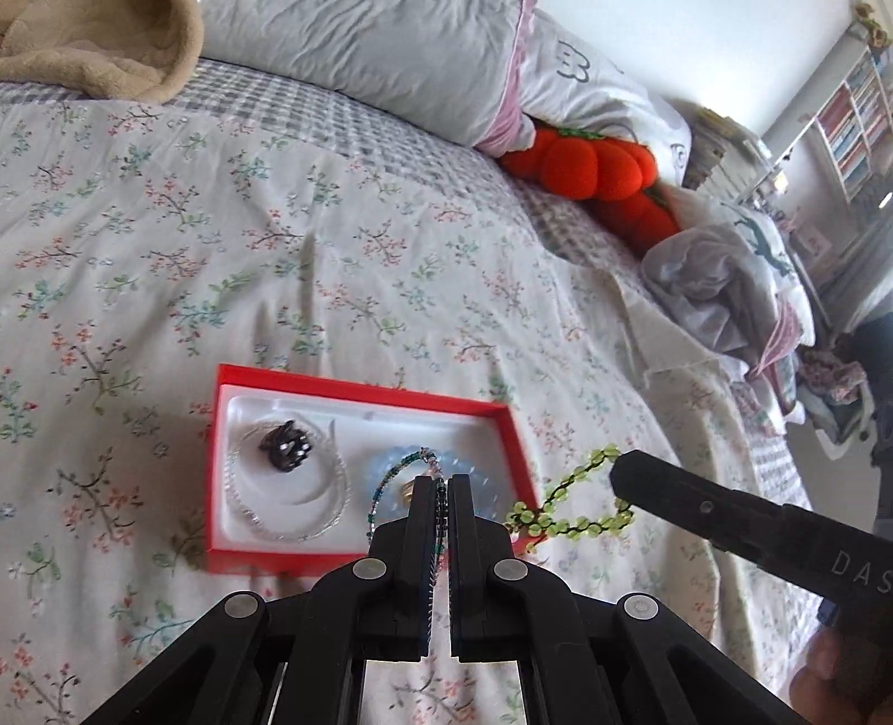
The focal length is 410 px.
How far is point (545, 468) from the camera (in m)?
0.331
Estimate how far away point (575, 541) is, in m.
0.299
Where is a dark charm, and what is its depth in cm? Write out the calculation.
Pixel: (286, 443)
Opposite edges: (273, 428), (300, 465)
Apparent span = √((300 − 273)² + (465 − 428)²) = 46 px
Real span ≈ 2.2 cm
Depth = focal length × real span / apparent span = 410 × 2.2 / 46 = 19.6 cm
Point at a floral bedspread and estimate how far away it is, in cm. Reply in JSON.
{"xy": [335, 251], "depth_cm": 37.7}
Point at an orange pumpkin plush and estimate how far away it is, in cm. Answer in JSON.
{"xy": [592, 164], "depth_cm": 69.6}
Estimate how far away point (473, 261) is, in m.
0.463
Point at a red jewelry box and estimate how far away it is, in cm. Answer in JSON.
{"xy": [356, 391], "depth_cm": 21.8}
